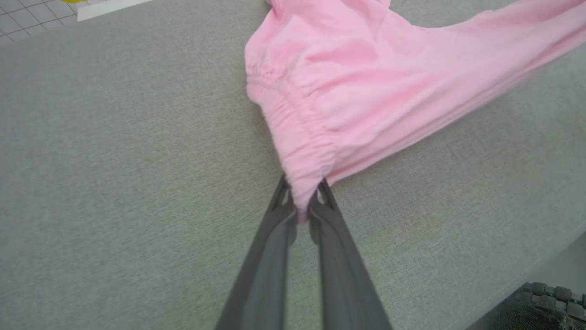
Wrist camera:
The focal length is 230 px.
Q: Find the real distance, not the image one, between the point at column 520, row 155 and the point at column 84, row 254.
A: Around 0.395 meters.
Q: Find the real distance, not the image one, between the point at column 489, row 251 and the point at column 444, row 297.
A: Around 0.060 meters.
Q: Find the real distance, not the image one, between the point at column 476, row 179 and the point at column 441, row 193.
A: Around 0.041 meters.
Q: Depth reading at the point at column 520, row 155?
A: That's 0.220 meters.
